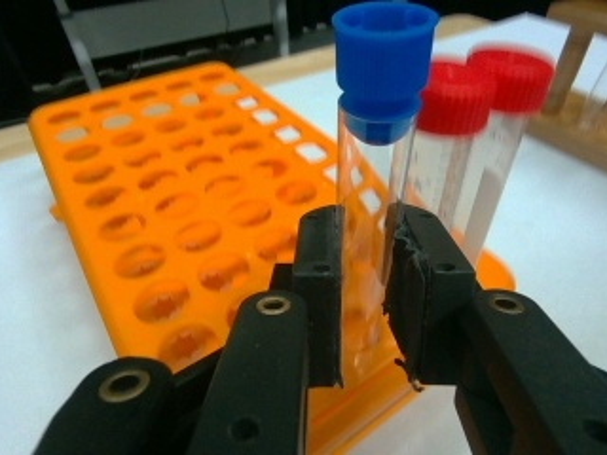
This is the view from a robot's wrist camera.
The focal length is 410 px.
### What is the Euclidean distance between the blue cap at [380, 86] and the orange rack at [160, 217]?
Roughly 13.4 centimeters.

### how much deeper in the frame is the surface at [494, 266] than the blue cap at [380, 86]
Roughly 8.5 centimeters.

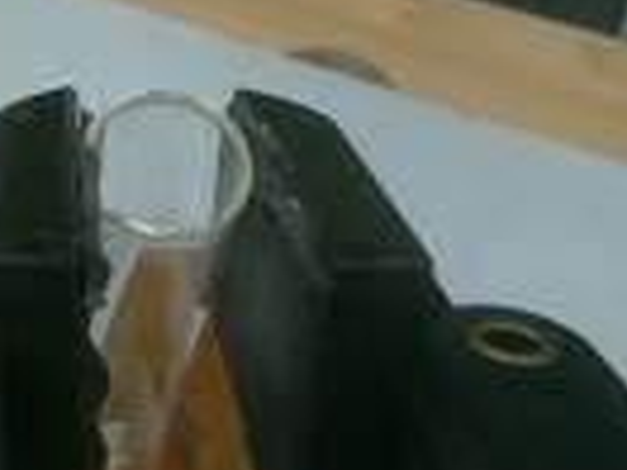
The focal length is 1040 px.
### What is the Euclidean distance between the surface at [505, 201] and the surface at [83, 178]?
Roughly 26.6 centimeters.

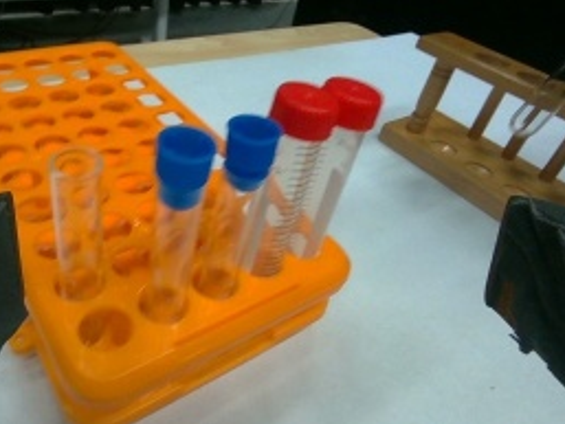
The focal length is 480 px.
### What is the Euclidean distance between the surface at [293, 71] and the orange rack at [73, 117]?
Roughly 26.1 centimeters.

